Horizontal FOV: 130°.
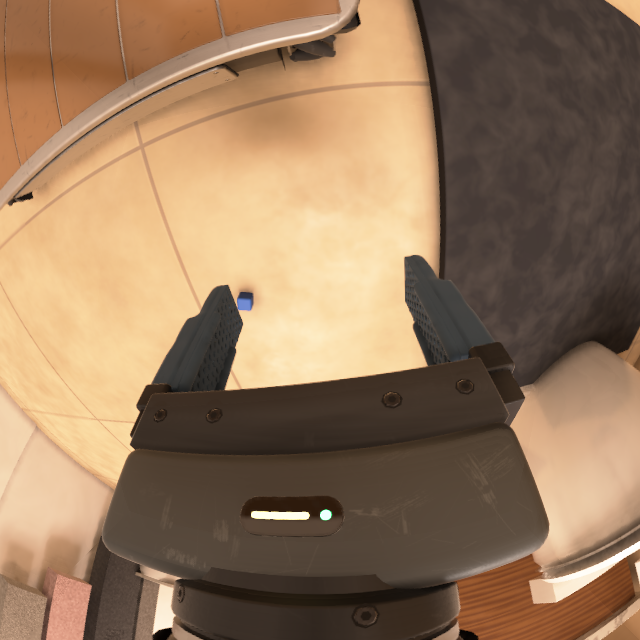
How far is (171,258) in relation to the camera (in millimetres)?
383

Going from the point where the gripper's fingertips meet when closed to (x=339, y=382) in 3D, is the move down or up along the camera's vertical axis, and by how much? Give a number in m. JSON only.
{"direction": "down", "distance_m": 0.031}

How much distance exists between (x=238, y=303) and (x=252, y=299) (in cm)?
2.2

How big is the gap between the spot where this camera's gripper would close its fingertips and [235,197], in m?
0.257

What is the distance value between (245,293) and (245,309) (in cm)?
2.4

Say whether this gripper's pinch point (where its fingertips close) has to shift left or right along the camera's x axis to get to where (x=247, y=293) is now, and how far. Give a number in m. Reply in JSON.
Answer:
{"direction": "left", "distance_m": 0.108}

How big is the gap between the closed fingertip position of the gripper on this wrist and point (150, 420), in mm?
108

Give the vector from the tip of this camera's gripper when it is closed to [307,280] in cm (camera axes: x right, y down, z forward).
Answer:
(-1.7, -4.2, 25.6)

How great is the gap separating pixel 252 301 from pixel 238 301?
0.022 meters

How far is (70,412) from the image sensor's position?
2.248ft

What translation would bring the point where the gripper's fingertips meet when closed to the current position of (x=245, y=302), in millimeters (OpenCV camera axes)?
(-108, -10, 252)

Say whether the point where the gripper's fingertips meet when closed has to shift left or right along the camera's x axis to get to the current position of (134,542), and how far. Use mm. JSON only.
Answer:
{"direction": "left", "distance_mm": 37}

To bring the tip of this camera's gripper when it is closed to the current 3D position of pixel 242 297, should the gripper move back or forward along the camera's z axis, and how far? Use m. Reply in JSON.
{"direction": "forward", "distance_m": 0.251}

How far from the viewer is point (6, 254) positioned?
13.45 inches

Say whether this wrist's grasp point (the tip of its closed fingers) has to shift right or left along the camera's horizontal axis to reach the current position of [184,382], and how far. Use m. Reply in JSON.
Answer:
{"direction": "left", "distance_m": 0.048}

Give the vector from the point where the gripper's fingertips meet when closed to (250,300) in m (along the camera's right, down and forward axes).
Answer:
(-0.101, -0.013, 0.252)

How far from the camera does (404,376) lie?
0.213ft

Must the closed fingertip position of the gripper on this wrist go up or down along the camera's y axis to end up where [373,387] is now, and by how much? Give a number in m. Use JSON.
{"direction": "down", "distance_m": 0.031}

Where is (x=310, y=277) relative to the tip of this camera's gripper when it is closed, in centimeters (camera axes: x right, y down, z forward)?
(-1.3, -4.6, 25.4)

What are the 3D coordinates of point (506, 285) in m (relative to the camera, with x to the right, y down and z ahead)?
(0.295, -0.055, 0.378)
